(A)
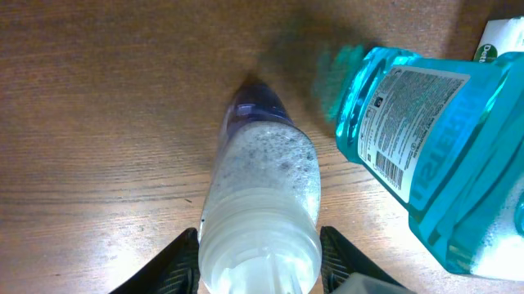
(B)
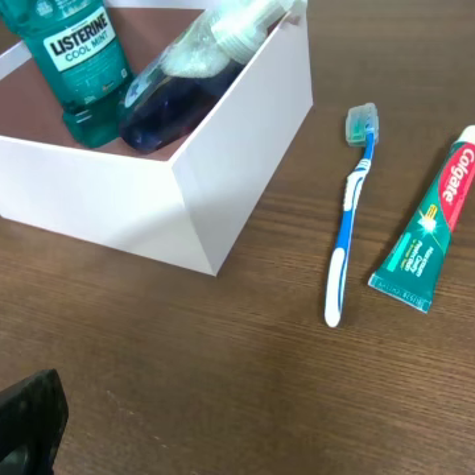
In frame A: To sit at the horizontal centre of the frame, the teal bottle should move left.
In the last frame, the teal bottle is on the left.
